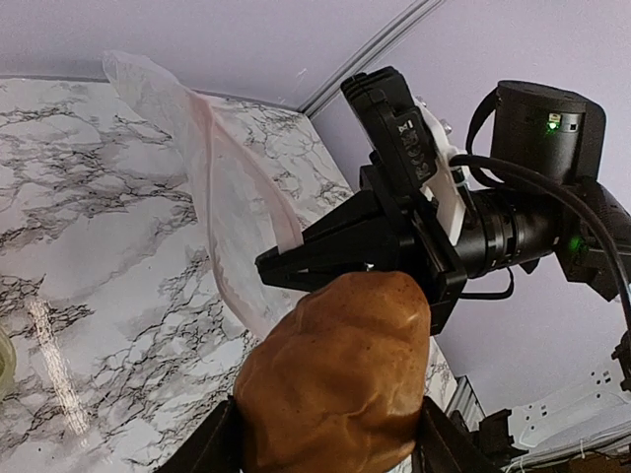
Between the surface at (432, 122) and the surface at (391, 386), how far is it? Roughly 10.0 cm
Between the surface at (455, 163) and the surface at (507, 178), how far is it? Roughly 7.6 cm
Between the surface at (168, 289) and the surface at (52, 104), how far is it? Roughly 28.0 cm
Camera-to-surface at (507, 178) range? Roughly 18.1 cm
